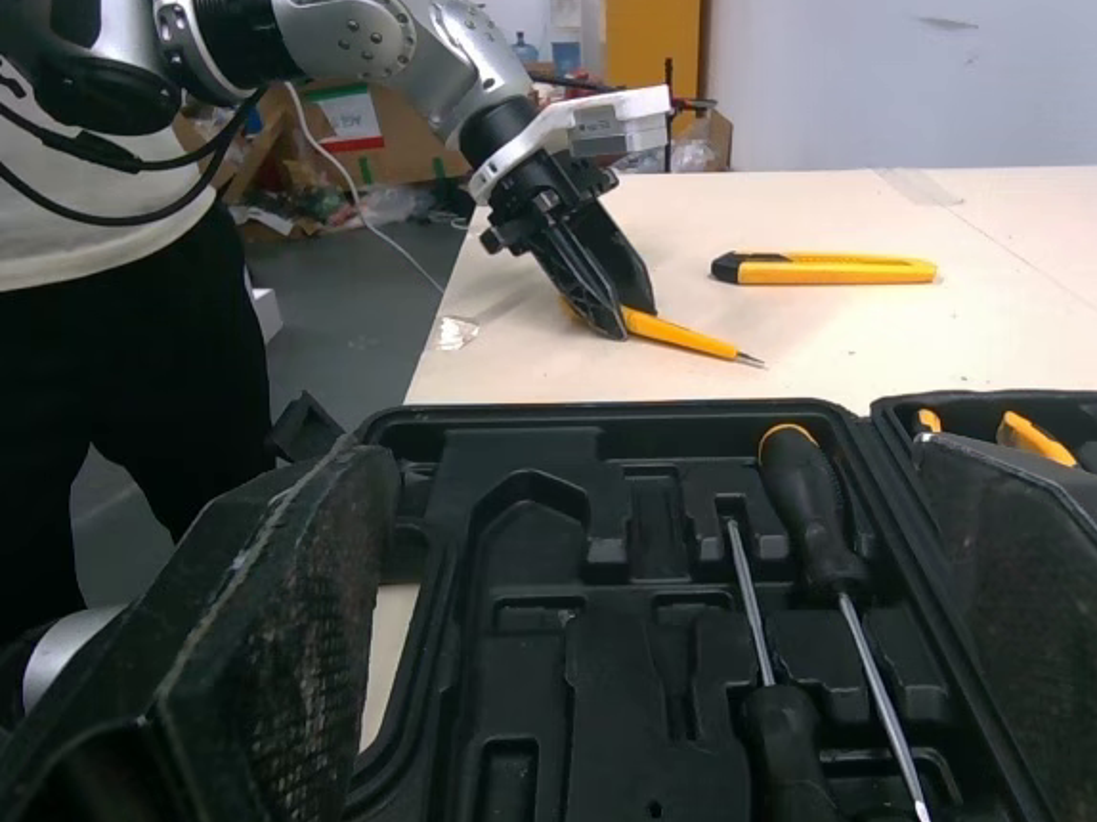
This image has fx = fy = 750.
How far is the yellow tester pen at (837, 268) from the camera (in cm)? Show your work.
Actual size ~ 14.6 cm
Opposite edges: (711, 268), (935, 268)
Apparent size = 935 - 711 = 224 px
Distance = focal length * actual size / apparent size = 750 * 14.6 / 224 = 48.9 cm
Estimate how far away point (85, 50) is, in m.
0.32
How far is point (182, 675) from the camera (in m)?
0.05
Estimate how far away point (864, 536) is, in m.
0.24
